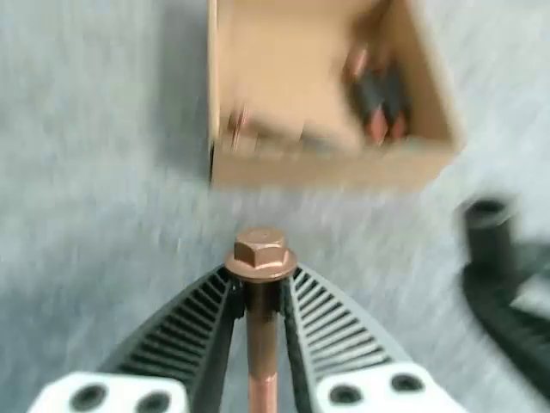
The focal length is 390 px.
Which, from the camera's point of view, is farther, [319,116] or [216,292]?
[319,116]

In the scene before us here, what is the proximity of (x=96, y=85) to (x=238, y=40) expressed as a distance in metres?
0.110

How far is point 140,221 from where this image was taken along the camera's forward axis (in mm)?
231

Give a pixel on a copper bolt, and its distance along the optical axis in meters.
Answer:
(259, 259), 0.112 meters

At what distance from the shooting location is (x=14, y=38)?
27.2cm

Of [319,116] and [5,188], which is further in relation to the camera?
[319,116]

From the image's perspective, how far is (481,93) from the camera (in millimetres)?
328

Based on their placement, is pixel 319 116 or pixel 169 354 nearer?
pixel 169 354

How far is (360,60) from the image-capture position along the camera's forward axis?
31.1 cm

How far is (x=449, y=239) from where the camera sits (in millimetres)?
262

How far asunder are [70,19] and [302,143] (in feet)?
0.646

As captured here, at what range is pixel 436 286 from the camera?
0.807 ft

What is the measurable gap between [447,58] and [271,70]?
0.160 meters

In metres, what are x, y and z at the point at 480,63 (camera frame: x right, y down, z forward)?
(0.182, -0.126, 0.344)

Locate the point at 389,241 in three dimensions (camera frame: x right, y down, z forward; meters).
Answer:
(0.075, 0.023, 0.254)

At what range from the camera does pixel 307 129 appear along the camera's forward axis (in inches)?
10.91

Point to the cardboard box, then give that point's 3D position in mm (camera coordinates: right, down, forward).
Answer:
(326,168), at (32, -23, 238)

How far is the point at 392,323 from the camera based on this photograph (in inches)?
9.07

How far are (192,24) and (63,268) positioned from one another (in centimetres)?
20.6
